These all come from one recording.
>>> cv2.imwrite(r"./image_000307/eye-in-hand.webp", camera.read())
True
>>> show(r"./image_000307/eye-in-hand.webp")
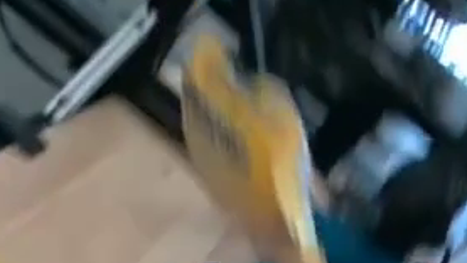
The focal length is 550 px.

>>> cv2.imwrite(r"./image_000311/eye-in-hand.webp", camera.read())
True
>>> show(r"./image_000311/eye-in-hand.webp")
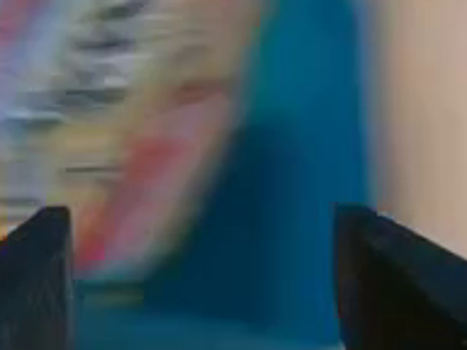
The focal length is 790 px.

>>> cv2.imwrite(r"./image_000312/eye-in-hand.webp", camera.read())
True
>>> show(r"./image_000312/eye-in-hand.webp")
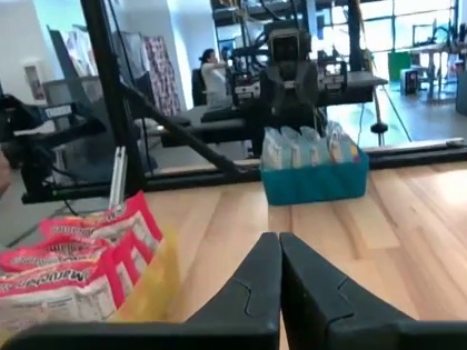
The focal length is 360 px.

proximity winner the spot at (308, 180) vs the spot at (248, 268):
the spot at (248, 268)
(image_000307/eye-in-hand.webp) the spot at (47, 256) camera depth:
16.6 inches
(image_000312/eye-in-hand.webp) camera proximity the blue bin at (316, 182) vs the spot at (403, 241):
the spot at (403, 241)
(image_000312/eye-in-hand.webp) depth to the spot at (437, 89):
188.7 inches
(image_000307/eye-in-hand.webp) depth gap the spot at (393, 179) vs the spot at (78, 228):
6.0 inches
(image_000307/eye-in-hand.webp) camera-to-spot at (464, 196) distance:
22.8 inches
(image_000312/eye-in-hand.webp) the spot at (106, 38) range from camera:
27.6 inches
